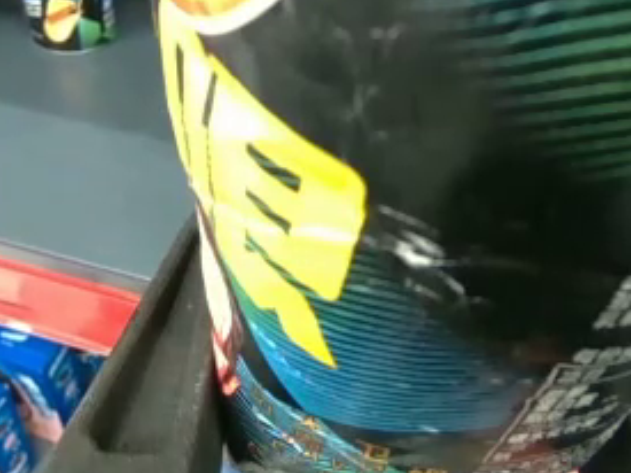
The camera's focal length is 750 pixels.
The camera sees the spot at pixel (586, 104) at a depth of 4.3 centimetres.
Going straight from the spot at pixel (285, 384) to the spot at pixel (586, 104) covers 4.2 centimetres.
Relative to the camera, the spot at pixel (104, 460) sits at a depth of 7.8 centimetres.
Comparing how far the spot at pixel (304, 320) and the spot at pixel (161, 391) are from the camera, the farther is the spot at pixel (161, 391).
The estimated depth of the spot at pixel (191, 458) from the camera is 7.9 centimetres.
